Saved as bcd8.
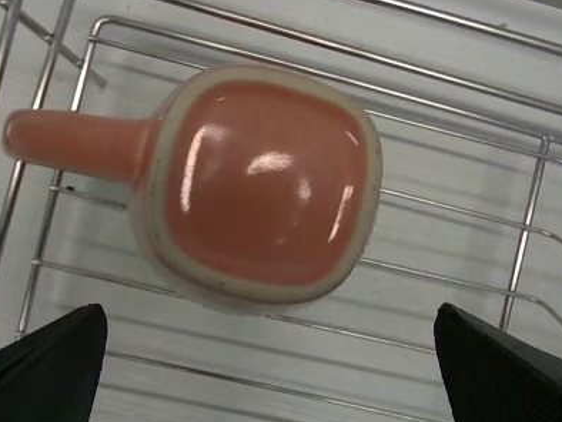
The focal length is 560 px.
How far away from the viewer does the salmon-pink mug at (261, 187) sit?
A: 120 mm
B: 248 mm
A: 120 mm
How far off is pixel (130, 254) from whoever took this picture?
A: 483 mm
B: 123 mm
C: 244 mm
C: 244 mm
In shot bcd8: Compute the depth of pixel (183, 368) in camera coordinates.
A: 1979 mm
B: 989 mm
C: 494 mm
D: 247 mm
D: 247 mm
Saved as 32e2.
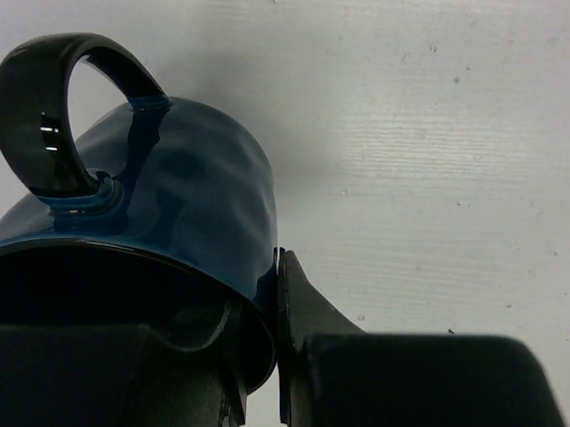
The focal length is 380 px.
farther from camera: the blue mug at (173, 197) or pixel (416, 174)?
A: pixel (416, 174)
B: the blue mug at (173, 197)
A: pixel (416, 174)
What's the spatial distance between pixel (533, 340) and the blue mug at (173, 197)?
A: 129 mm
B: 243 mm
B: 243 mm
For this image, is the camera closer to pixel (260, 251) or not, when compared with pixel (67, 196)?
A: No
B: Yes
A: No
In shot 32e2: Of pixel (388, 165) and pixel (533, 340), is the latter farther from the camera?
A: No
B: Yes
B: Yes
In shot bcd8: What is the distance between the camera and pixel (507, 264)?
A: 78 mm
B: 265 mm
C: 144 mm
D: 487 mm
B: 265 mm
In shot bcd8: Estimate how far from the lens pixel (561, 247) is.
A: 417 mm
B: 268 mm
B: 268 mm
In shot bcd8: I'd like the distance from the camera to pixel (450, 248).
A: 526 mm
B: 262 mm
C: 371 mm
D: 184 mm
B: 262 mm
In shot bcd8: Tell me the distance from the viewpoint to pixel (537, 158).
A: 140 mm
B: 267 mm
B: 267 mm
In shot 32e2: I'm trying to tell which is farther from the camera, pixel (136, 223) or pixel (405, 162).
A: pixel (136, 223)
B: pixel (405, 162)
B: pixel (405, 162)
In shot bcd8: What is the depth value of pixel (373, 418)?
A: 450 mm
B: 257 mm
B: 257 mm
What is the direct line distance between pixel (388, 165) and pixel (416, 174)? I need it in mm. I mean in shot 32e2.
15 mm
